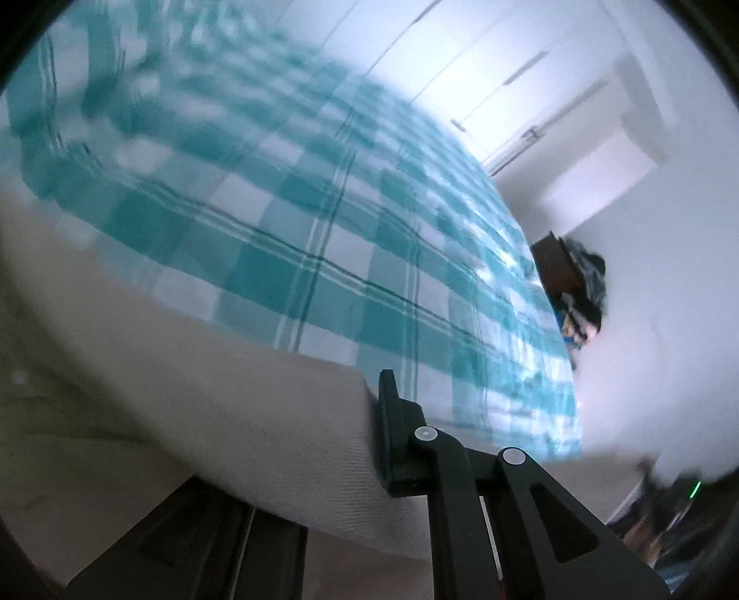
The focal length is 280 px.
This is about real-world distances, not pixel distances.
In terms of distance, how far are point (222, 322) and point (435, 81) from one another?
2159 mm

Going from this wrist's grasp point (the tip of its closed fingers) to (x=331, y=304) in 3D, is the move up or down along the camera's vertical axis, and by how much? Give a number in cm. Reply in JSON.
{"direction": "up", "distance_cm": 3.5}

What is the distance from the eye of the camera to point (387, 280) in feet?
1.398

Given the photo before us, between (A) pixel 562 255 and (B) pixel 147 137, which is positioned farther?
(A) pixel 562 255

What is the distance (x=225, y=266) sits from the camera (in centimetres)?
28.7

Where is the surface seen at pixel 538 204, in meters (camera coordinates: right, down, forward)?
(1.903, -1.102, 2.558)

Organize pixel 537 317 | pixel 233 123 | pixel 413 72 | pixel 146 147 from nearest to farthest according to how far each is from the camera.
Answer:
pixel 146 147 < pixel 233 123 < pixel 537 317 < pixel 413 72

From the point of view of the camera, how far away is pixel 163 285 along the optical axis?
235 mm

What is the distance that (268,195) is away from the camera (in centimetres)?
36.3

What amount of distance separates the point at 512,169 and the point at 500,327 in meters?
2.517

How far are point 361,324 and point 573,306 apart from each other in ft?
6.262

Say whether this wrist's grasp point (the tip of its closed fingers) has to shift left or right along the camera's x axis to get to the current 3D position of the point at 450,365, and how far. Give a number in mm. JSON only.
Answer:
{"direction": "right", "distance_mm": 134}

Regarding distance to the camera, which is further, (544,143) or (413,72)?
(544,143)

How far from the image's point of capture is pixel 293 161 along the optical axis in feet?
1.408

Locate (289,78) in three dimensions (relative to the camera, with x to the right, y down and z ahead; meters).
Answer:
(-0.220, -0.660, 0.614)

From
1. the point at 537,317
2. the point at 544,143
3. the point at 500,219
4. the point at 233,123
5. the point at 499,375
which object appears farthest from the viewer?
the point at 544,143

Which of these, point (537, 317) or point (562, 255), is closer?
point (537, 317)

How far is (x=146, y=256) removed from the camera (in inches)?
9.14

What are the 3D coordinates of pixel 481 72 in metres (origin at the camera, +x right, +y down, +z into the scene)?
(0.838, -1.671, 1.405)

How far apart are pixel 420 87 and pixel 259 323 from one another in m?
2.117

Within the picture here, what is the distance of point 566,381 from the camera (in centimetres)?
66.9

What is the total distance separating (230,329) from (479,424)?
39.0cm

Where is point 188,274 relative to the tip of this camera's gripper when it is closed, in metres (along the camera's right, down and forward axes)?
(-0.186, -0.067, 0.126)

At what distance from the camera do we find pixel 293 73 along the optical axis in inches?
25.58

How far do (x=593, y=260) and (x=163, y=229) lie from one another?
2.419 m

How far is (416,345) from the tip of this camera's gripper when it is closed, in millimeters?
282

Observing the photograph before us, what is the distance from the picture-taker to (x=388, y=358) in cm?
36.1
